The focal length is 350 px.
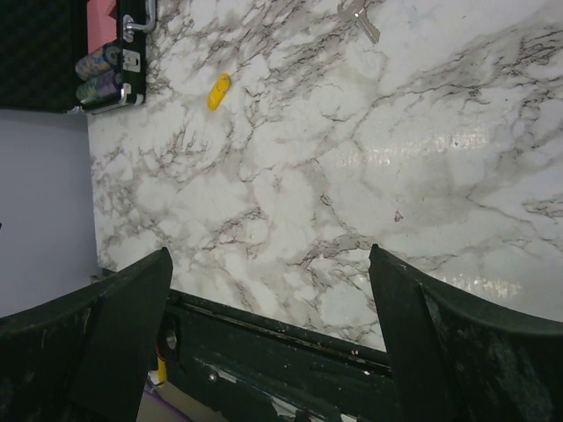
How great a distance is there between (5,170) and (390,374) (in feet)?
2.529

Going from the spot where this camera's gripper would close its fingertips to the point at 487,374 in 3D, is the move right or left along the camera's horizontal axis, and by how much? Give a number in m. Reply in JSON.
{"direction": "right", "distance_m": 0.044}

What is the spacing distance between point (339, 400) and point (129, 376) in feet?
0.837

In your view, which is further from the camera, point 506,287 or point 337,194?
point 337,194

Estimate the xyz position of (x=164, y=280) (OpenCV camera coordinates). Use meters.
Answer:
(-0.048, 0.027, 0.139)

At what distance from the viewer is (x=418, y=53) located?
241 mm

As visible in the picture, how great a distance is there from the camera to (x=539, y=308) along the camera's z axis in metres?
0.202

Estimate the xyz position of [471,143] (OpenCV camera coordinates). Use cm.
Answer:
(12.2, -4.5, 22.1)

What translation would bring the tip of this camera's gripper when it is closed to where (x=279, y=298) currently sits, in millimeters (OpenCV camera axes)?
(1, 69, 207)

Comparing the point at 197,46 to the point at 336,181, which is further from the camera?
the point at 197,46

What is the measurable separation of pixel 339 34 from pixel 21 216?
2.346 feet

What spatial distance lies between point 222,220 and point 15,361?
1.169 ft

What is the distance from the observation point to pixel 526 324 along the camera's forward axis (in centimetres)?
6.7

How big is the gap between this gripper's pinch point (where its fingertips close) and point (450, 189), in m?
0.150

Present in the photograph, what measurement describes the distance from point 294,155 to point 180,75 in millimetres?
238

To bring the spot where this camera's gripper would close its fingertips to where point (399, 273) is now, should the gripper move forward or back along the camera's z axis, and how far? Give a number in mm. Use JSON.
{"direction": "back", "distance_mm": 38}

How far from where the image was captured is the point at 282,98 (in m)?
0.335

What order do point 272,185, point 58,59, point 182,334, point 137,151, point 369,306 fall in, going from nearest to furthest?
point 369,306 < point 272,185 < point 182,334 < point 137,151 < point 58,59

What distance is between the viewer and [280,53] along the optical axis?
0.333 metres

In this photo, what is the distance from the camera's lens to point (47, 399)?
0.231ft

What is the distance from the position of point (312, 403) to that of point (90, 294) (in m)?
0.298

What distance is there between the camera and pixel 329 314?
0.312 metres

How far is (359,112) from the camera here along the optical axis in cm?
27.7

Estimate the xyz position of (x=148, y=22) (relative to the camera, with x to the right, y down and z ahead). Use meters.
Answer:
(-0.199, -0.279, 0.501)

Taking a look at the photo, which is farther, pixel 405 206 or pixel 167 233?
pixel 167 233

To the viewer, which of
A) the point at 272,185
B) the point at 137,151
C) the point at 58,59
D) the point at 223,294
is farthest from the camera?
the point at 58,59

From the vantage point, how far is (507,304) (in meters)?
0.213
